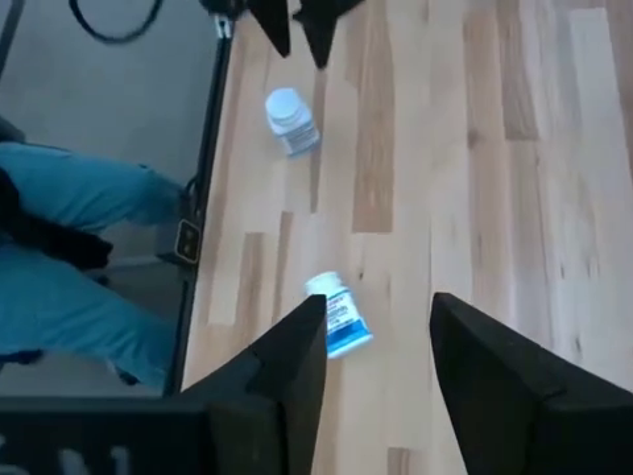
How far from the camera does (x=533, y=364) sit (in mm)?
66

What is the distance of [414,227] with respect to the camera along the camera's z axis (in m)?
0.487

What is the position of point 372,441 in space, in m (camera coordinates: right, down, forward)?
(0.058, 0.208, 0.430)

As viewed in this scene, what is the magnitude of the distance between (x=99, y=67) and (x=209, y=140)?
1315 mm

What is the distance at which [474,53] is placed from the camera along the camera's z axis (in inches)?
21.23

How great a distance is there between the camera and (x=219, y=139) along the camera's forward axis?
0.579 m

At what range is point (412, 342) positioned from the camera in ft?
1.476

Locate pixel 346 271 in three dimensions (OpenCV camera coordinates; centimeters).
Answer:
(3.5, 3.9, 48.9)

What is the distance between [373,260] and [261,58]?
1.098 feet

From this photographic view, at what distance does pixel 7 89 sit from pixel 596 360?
2.010 m

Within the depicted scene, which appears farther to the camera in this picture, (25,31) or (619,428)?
(25,31)

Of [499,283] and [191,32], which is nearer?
[499,283]

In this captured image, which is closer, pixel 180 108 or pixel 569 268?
pixel 569 268

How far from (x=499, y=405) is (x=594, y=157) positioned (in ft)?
1.657

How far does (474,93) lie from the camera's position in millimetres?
522

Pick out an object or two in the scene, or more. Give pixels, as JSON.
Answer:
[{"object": "blue sleeve", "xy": [52, 301]}]

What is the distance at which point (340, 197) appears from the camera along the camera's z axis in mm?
517

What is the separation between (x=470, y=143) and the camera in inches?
19.80
